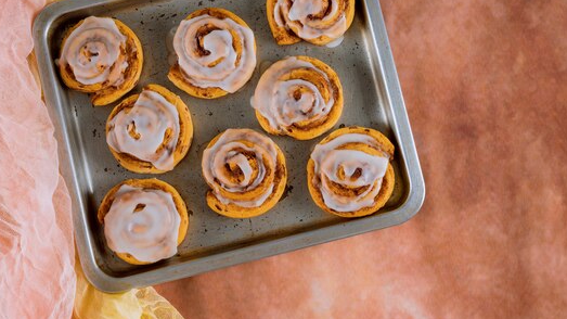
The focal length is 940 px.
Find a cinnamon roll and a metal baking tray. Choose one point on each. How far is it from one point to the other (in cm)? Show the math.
Cinnamon roll: pixel (298, 98), depth ≈ 78.3 cm
Metal baking tray: pixel (226, 113), depth ≈ 80.6 cm
Gap in the image plane ≈ 6.4 cm
Depth gap = 80.6 - 78.3 = 2.3 cm
Straight-line distance = √(gap in the image plane² + depth gap²) = √(6.4² + 2.3²) = 6.8 cm
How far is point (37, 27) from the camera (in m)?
0.788
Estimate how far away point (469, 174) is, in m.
0.813
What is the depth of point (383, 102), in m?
0.802
